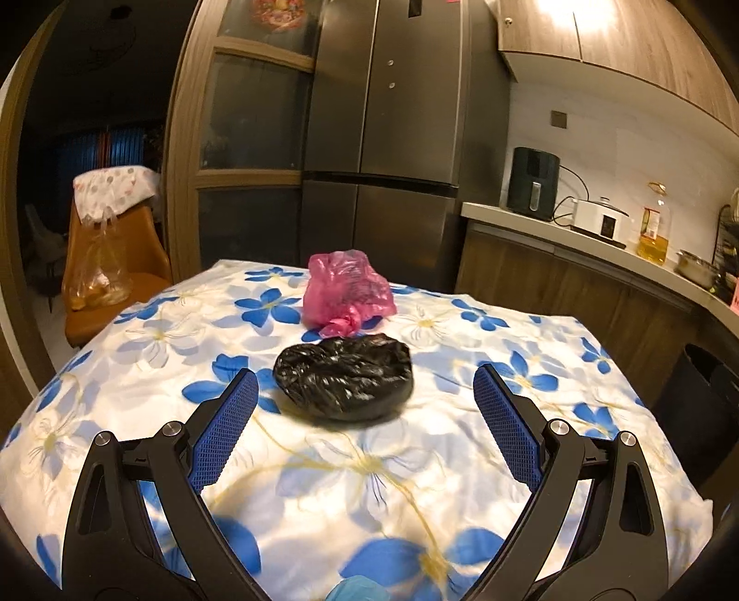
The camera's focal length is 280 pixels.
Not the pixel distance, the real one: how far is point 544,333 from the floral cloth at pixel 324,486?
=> approx 434mm
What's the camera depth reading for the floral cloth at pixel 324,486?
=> Depth: 147mm.
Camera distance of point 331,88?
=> 955mm.
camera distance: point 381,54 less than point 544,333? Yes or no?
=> no
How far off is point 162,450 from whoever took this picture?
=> Maybe 54mm.
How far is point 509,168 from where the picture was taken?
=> That's 1213mm.
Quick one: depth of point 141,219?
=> Around 835mm.
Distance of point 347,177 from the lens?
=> It's about 1033mm away.
